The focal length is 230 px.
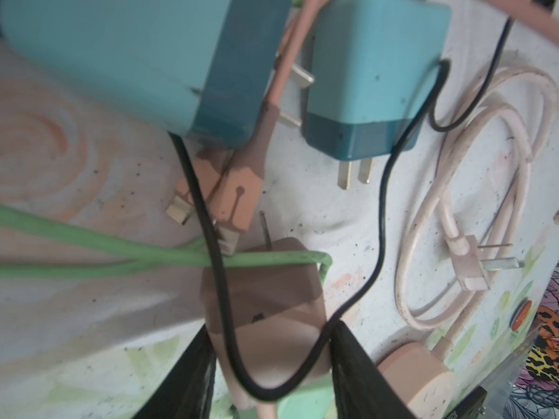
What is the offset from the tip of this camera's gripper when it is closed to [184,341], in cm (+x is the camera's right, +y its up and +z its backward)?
(-3.8, -0.6, -0.8)

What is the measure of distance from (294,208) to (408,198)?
0.269 ft

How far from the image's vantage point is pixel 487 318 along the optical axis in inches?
11.72

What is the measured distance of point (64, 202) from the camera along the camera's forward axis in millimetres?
68

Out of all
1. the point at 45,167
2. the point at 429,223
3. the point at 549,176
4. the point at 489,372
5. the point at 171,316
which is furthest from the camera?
the point at 489,372

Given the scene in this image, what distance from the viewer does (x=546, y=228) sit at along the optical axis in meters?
0.30

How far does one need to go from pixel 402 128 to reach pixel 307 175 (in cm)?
4.0

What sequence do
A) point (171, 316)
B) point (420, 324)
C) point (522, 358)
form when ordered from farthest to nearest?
point (522, 358), point (420, 324), point (171, 316)

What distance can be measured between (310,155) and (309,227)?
1.26 inches

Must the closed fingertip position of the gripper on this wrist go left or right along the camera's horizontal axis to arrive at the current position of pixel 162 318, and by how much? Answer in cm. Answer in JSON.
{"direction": "left", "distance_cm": 4.4}

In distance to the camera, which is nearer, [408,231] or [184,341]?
[184,341]

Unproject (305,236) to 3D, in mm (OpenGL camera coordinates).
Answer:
(12, -12, -115)

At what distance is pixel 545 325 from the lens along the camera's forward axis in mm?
476

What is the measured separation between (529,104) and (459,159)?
11.6 centimetres

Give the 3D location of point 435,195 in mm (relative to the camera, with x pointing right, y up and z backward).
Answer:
(89, 8, -136)

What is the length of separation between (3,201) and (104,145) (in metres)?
0.03

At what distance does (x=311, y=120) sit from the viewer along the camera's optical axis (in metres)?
0.09

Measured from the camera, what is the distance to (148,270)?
0.282 ft

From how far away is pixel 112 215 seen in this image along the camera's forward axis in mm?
75

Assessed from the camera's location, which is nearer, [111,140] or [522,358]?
[111,140]

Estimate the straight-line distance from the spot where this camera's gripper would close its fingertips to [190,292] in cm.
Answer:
3.7

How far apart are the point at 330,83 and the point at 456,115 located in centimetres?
11.3

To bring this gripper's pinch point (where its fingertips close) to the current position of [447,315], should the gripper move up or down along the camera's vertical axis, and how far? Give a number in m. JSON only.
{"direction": "down", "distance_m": 0.034}

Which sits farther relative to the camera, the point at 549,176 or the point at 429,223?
the point at 549,176

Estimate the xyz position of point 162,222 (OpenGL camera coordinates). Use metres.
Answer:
(-0.042, -0.004, -0.083)

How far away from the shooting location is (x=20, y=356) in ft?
0.25

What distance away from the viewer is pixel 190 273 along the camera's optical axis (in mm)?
95
